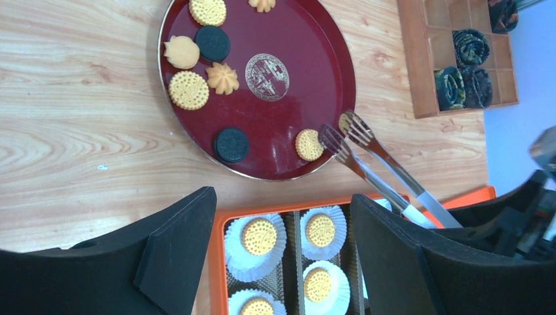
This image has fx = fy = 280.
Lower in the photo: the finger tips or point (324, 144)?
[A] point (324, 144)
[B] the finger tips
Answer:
[B]
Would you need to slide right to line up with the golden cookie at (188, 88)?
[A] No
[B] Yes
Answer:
[A]
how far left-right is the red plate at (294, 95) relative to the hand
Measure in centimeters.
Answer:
1.3 centimeters to the right.
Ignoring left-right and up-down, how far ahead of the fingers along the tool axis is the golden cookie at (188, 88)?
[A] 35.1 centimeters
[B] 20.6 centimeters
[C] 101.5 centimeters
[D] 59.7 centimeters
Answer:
[B]
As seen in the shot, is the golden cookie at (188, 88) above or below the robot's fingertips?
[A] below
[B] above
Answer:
[B]
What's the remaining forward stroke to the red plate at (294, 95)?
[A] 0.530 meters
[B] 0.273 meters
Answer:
[B]
